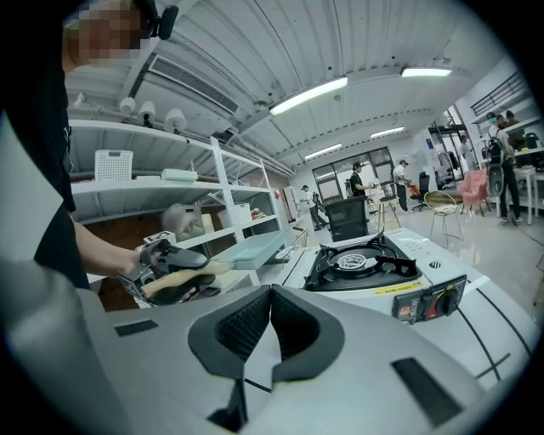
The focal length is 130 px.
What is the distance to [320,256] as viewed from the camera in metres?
0.354

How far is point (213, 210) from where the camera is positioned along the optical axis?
1579 mm

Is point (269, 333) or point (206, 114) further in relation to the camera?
point (206, 114)

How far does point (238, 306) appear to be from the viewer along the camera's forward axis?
0.071 m

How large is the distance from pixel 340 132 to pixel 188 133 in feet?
12.159

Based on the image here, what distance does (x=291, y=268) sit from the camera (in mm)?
516

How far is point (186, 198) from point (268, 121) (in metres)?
2.223

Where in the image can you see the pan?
(252, 249)

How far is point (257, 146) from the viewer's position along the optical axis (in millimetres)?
2834

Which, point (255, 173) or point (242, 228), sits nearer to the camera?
point (242, 228)

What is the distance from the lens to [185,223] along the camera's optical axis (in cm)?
77.2

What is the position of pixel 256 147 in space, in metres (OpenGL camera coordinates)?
(-0.377, 1.595, -2.654)

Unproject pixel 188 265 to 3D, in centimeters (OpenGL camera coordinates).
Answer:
(-13.9, -7.8, -18.2)

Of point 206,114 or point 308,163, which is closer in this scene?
point 206,114

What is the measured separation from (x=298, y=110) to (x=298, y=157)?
6.543ft

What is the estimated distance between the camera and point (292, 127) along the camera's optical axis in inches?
102.09

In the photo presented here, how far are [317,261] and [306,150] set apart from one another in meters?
4.196

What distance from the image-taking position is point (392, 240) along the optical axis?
26.2 cm

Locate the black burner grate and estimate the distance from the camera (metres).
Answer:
(356, 259), 0.267 metres
